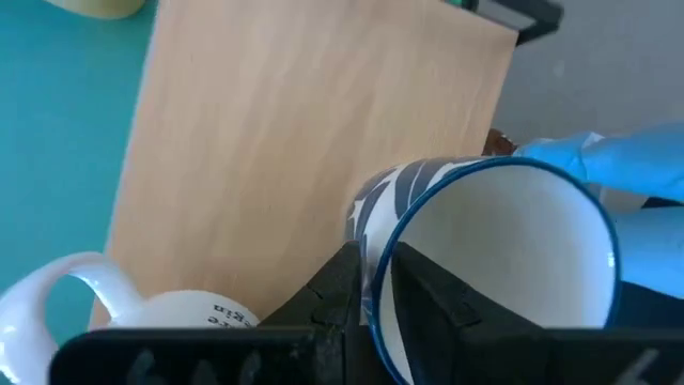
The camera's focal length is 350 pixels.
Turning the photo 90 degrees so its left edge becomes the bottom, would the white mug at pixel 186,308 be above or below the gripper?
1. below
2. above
1.
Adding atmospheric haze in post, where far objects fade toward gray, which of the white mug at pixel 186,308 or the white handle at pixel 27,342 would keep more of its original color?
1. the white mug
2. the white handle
2.
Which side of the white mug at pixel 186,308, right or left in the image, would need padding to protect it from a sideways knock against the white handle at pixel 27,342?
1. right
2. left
2.
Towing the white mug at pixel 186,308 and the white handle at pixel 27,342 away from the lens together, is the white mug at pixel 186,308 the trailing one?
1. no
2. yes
1.
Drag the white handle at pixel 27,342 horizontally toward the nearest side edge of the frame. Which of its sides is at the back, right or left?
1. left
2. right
2.
